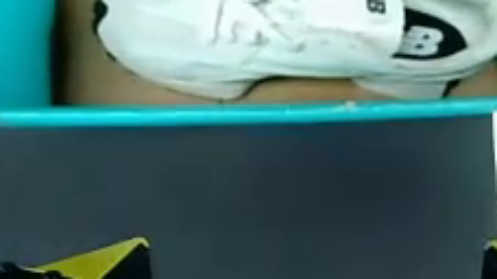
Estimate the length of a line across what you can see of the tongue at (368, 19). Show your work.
Real span: about 5.4 cm
Endpoints: (318, 30), (403, 12)
Span in pixels = sqrt((403 - 318)^2 + (30 - 12)^2) = 87 px
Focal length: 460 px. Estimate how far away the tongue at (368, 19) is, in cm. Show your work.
Depth = focal length * real span / span in pixels = 460 * 5.4 / 87 = 28.6 cm
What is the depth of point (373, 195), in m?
0.381
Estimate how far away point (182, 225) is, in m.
0.345
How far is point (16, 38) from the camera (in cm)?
25.3
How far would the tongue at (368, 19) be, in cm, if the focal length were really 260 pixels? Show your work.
Depth = focal length * real span / span in pixels = 260 * 5.4 / 87 = 16.1 cm
